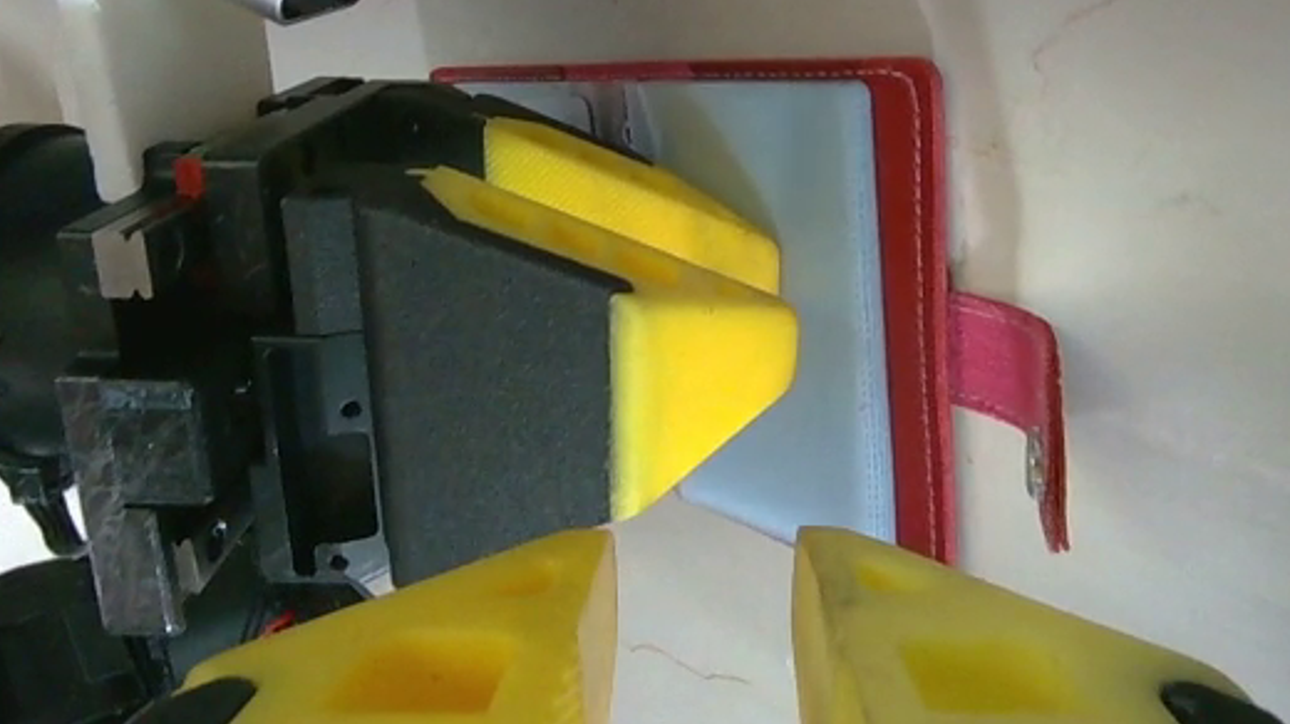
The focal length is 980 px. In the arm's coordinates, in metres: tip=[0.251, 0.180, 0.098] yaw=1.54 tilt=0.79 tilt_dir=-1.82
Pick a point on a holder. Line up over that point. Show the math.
Holder: pixel (909, 254)
Where the gripper would land: (1092, 325)
Error right in the image ≈ -0.029 m
Error up in the image ≈ 0.006 m
Image right, in the arm's axes = (cos(yaw), sin(yaw)) = (cos(1.54), sin(1.54)) = (0.031, 1.000)
Image up, in the arm's axes = (-sin(yaw), cos(yaw)) = (-1.000, 0.031)
Move = error right · image right + error up · image up = -0.029 · (0.031, 1.000) + 0.006 · (-1.000, 0.031) = (-0.007, -0.029) m
Target = tip + move = (0.251, 0.180) + (-0.007, -0.029) = (0.244, 0.151) m
Length of the move = √((-0.007)² + (-0.029)²) = 0.030 m
Lined up to begin with (within 0.02 m)? 0.030 ≥ 0.02, so no
